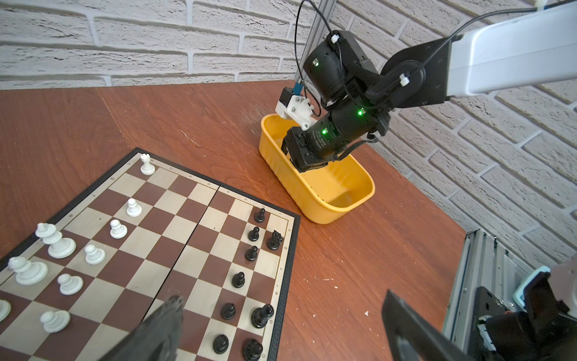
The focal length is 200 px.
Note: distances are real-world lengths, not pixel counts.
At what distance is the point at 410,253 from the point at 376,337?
198mm

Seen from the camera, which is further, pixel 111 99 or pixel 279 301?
pixel 111 99

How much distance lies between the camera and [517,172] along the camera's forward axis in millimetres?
482

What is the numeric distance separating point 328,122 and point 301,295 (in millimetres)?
242

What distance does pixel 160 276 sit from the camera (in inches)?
9.18

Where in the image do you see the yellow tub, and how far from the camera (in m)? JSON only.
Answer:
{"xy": [328, 212], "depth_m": 0.346}

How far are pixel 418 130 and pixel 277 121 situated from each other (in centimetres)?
43.3

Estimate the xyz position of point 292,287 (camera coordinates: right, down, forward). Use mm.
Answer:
(13, 134, 294)

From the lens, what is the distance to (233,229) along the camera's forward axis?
299mm

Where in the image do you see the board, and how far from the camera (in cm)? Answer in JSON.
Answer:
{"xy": [174, 237], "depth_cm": 26.4}

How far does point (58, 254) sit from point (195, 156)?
0.222 m

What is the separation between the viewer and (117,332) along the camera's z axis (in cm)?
19.4

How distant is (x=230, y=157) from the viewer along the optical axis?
1.349 ft

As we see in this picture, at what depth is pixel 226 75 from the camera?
23.25 inches

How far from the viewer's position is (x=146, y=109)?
41.4 centimetres

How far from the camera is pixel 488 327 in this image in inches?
13.59

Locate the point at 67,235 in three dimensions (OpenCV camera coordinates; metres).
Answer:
(-0.243, 0.049, 0.227)

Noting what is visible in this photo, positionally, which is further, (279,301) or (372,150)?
(372,150)

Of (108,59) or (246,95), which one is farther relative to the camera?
(246,95)
